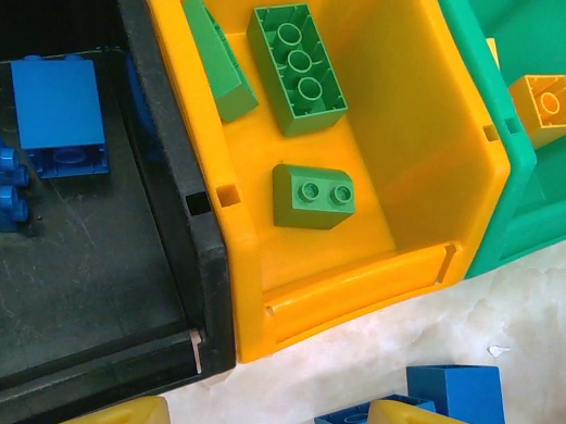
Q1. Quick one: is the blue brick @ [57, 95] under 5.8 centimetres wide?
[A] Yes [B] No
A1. A

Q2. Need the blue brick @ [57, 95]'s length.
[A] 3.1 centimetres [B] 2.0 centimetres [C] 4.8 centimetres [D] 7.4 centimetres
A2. C

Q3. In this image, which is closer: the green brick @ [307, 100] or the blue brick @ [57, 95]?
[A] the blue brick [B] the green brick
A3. A

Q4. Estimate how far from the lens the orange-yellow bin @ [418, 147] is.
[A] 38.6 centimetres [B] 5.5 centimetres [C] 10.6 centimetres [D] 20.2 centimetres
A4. D

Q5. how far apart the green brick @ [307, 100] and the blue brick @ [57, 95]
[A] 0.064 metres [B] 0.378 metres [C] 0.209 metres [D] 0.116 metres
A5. D

